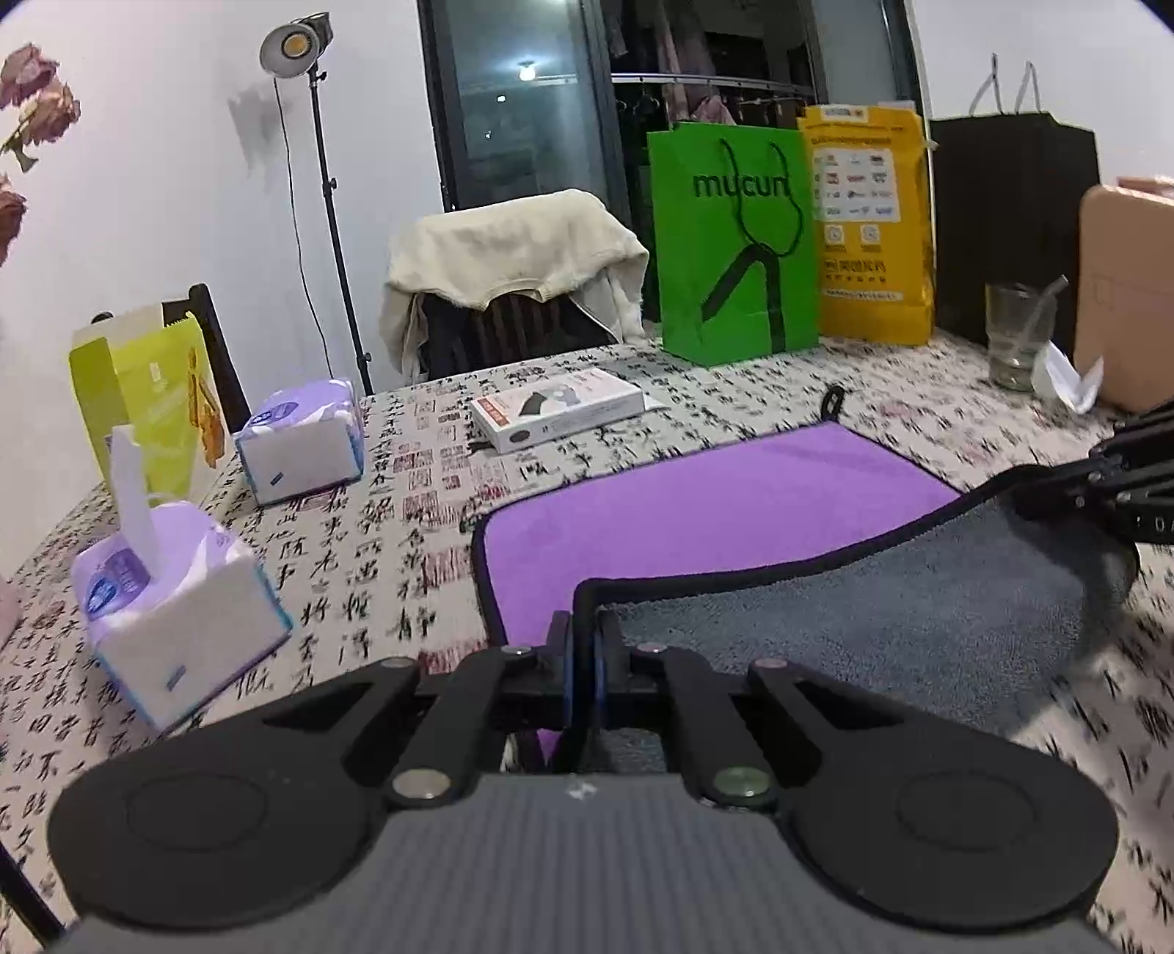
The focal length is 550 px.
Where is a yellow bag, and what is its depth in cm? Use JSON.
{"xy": [866, 153], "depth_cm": 49.6}
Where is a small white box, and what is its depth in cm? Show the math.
Location: (548, 409)
Edge pixels: (481, 428), (631, 384)
Size in the image = √((631 - 481)² + (428 - 384)²) = 156 px
Real size ≈ 13.6 cm
Depth = focal length · real size / size in the image = 550 · 13.6 / 156 = 47.9 cm
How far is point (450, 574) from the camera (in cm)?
29.3
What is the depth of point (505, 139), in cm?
173.4
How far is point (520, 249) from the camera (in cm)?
126.3
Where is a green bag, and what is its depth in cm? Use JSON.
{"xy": [731, 190], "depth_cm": 50.2}
